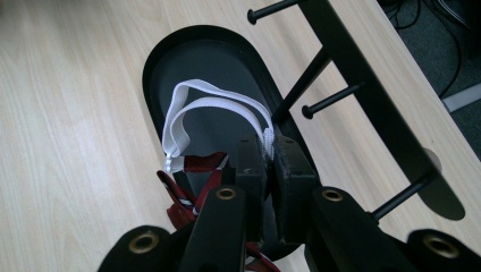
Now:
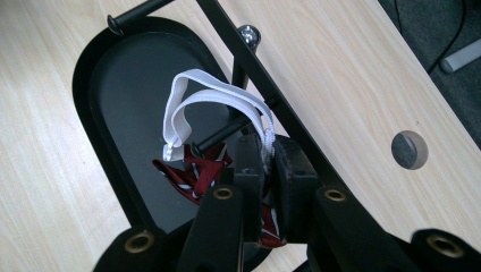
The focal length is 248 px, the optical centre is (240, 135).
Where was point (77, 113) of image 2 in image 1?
[139, 101]
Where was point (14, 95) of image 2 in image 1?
[85, 79]
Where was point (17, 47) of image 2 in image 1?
[93, 39]
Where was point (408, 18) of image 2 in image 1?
hidden
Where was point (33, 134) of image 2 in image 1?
[97, 114]
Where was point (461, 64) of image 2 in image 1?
[457, 106]
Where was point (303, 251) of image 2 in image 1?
hidden
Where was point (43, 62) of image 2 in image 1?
[113, 54]
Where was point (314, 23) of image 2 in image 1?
hidden
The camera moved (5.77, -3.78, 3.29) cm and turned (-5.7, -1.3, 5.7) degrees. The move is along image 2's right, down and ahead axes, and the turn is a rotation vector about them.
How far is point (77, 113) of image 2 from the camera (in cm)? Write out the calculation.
Same point in image 1: (139, 101)
Lens distortion: small
Without the rotation = (139, 101) rotated by (5.7, 1.3, -5.7) degrees = (140, 86)
Parallax in x = 140 - 77 = 63 px
Pixels from centre = 140 - 240 = -100 px
Depth = (focal length * move right - pixels from centre * move ahead) / parallax = (248 * 5.77 - (-100) * 3.29) / 63 = (1430.96 - (-329)) / 63 = 1759.96 / 63 = 27.9 cm
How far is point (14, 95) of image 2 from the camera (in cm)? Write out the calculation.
Same point in image 1: (85, 79)
Lens distortion: small
Without the rotation = (85, 79) rotated by (5.7, 1.3, -5.7) degrees = (83, 69)
Parallax in x = 83 - 14 = 69 px
Pixels from centre = 83 - 240 = -157 px
Depth = (focal length * move right - pixels from centre * move ahead) / parallax = (248 * 5.77 - (-157) * 3.29) / 69 = (1430.96 - (-516.53)) / 69 = 1947.49 / 69 = 28.2 cm
